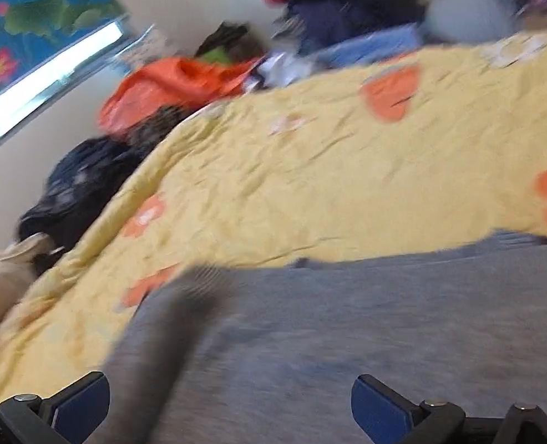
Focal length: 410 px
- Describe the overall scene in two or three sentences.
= A grey cloth lies in front of the camera on a large yellow fabric with orange flower shapes. Assorted crumpled fabrics and other items, including something bright orange-red, are piled along the far edge. Parts of a dark gripper show at the bottom of the picture.
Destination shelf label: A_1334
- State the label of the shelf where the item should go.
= A_1334
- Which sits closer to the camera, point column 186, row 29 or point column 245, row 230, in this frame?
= point column 245, row 230
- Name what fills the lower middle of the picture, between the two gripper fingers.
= It is a piece of grey cloth.
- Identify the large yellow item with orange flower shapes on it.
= It is a flower-patterned bed covering, such as a sheet or quilt.
